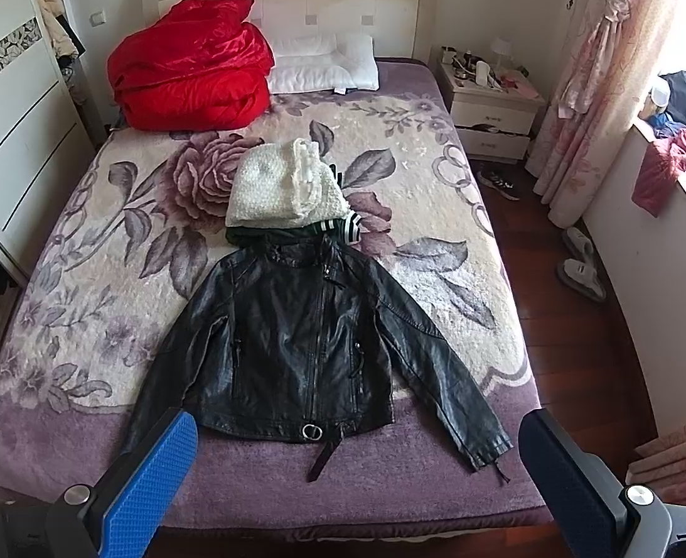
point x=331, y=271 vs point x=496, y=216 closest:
Point x=331, y=271
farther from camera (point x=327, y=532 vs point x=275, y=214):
Point x=275, y=214
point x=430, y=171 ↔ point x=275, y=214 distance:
582mm
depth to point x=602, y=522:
57mm
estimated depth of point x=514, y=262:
1567mm
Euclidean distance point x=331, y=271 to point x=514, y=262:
995mm
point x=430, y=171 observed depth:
1231mm
